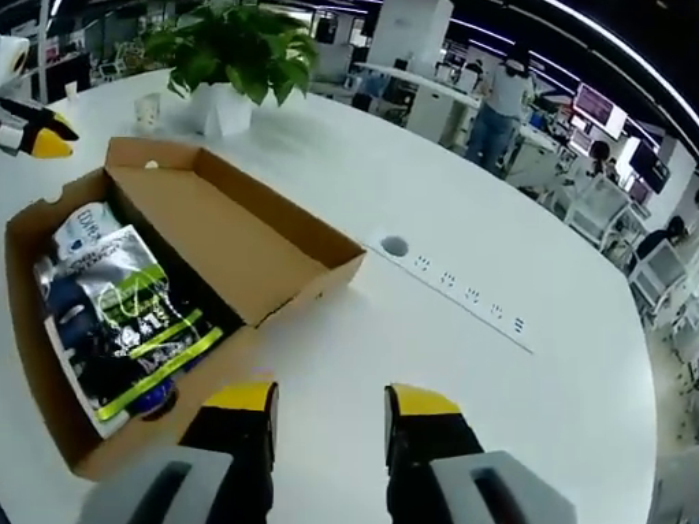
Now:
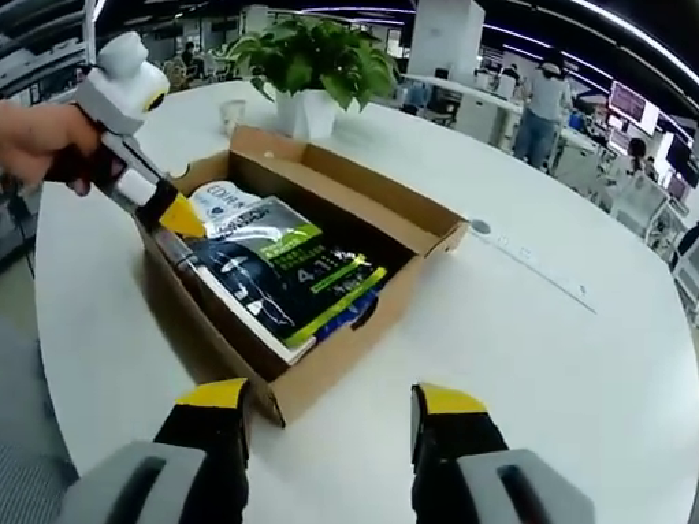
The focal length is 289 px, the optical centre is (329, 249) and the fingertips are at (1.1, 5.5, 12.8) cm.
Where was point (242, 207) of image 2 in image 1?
[99, 240]
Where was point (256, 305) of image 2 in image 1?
[80, 367]
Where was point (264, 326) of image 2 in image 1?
[84, 392]
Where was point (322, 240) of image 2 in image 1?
[163, 286]
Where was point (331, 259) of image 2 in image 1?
[165, 313]
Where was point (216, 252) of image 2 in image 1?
[62, 298]
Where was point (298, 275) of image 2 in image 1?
[123, 334]
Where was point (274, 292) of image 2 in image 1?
[97, 353]
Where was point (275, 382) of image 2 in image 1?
[90, 454]
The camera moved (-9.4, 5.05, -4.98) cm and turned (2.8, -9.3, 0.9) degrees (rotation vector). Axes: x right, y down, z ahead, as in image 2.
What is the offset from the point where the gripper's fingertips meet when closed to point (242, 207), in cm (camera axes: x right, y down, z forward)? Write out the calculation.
In image 1: (99, 240)
Lens distortion: too large to triangulate
Estimated depth ~ 30.0 cm
Right of the camera ~ -9.4 cm
Down from the camera ~ -4.5 cm
From the fingertips = (right, down, depth) - fingertips = (-9.4, -4.5, 30.0) - (1.1, 5.5, 12.8) = (-10.5, -10.0, 17.2) cm
Between the fingers? no
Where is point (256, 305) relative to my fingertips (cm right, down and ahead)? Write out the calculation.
In image 1: (80, 367)
Lens distortion: too large to triangulate
Estimated depth ~ 20.2 cm
Right of the camera ~ -5.3 cm
Down from the camera ~ 4.1 cm
From the fingertips = (right, down, depth) - fingertips = (-5.3, 4.1, 20.2) - (1.1, 5.5, 12.8) = (-6.4, -1.4, 7.4) cm
Between the fingers? no
